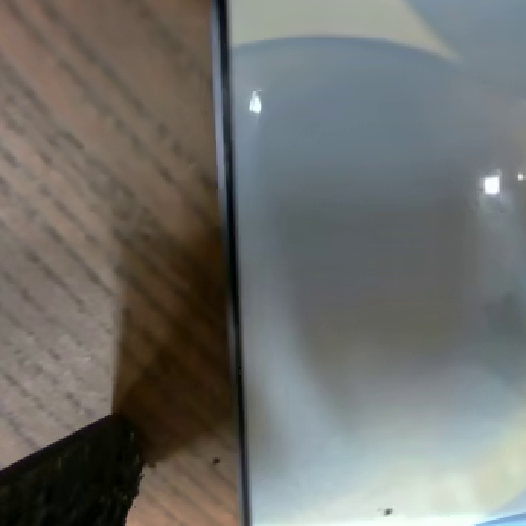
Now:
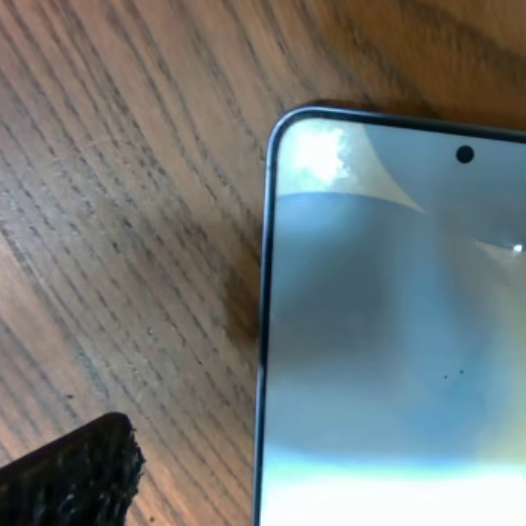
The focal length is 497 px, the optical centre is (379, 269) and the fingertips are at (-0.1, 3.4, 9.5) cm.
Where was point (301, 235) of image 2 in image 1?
[273, 110]
